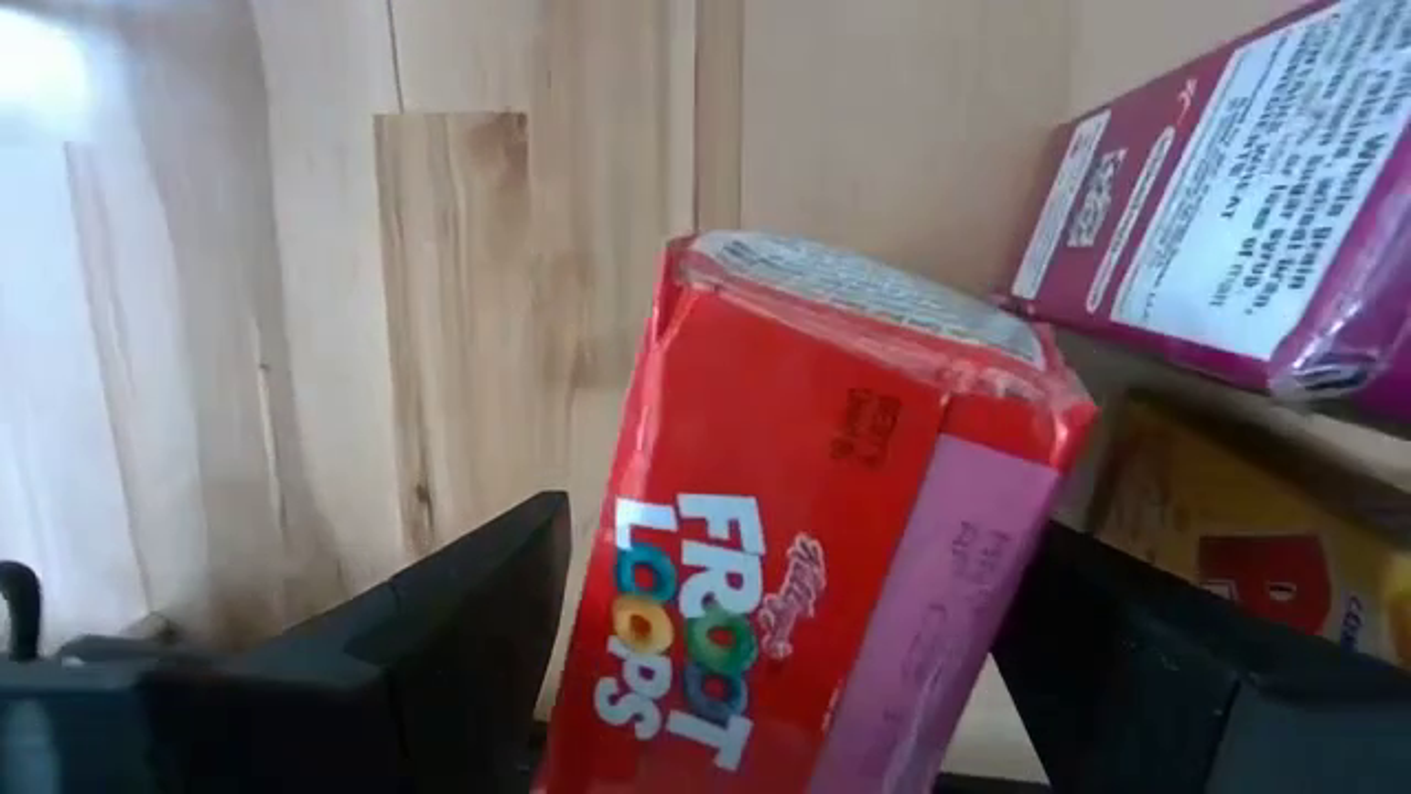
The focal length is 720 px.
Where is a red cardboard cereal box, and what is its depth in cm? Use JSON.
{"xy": [860, 415], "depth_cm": 6.8}
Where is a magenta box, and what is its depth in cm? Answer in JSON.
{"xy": [1218, 151], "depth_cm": 9.5}
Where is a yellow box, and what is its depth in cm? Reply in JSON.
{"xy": [1246, 514], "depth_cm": 11.9}
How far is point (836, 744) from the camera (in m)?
0.08
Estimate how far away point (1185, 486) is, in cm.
14.1
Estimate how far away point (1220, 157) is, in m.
0.09
